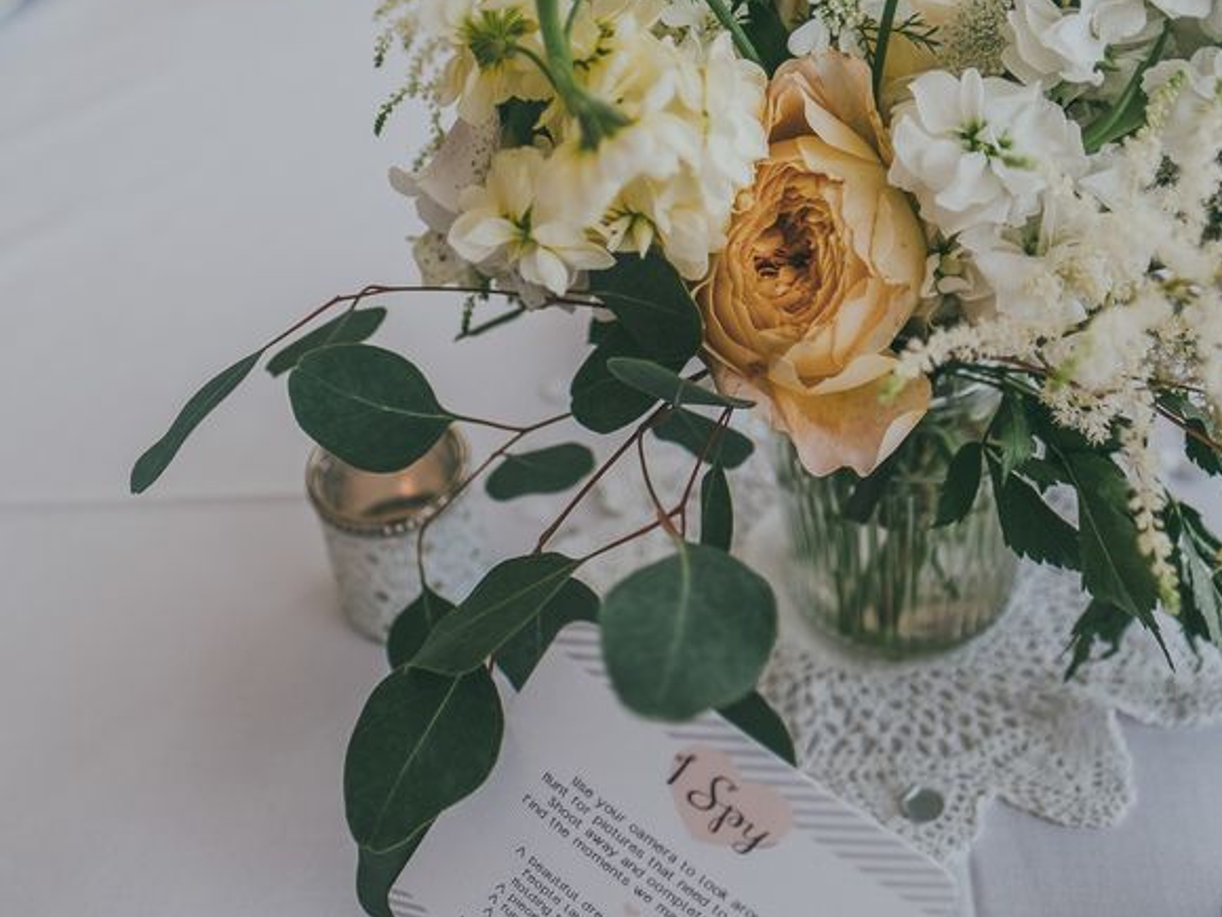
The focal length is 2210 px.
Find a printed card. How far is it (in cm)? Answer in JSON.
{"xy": [658, 854], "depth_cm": 72.3}
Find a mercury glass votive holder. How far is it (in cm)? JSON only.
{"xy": [395, 530], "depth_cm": 85.5}
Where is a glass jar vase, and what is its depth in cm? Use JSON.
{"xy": [898, 542], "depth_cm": 83.5}
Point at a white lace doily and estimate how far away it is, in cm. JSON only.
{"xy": [959, 696], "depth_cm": 86.7}
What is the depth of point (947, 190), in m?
0.668
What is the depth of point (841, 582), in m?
0.860
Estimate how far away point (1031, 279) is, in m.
0.671
